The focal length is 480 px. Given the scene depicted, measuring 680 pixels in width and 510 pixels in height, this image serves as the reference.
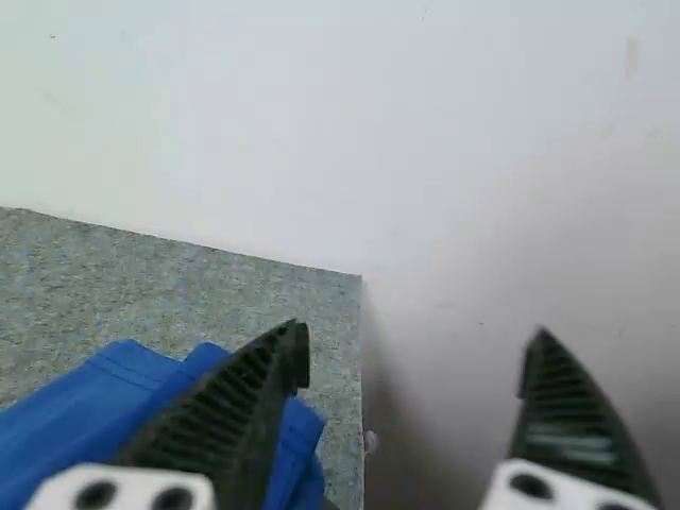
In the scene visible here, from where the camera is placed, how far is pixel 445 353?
47.8 centimetres

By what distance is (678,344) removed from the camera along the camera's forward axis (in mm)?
442

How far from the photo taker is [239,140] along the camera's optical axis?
391mm

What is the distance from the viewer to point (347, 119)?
0.37 meters

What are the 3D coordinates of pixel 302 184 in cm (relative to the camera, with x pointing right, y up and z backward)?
(-2.7, 5.4, -40.3)

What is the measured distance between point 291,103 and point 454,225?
166 mm

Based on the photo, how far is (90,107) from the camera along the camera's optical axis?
39.3 cm

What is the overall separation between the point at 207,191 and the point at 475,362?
30.4cm

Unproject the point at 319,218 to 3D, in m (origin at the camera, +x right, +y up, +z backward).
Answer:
(-0.013, 0.027, -0.417)

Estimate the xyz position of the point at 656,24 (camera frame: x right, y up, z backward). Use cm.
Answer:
(21.4, 14.9, -31.8)

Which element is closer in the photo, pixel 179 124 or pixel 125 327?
pixel 125 327

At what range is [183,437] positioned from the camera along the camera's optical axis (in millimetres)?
85

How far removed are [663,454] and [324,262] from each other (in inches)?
16.70

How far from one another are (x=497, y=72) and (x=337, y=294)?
0.20 meters

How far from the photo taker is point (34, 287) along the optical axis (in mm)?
349

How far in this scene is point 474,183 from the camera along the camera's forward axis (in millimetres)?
386

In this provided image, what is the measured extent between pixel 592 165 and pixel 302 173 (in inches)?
8.84

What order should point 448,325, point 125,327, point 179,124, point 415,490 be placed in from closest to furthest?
1. point 125,327
2. point 179,124
3. point 448,325
4. point 415,490

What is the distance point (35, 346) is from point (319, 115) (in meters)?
0.25

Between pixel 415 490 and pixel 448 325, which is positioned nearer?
pixel 448 325

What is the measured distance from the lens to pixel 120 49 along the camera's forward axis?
1.201 ft

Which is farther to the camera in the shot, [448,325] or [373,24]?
[448,325]

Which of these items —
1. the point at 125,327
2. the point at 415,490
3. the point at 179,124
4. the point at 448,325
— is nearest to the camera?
the point at 125,327
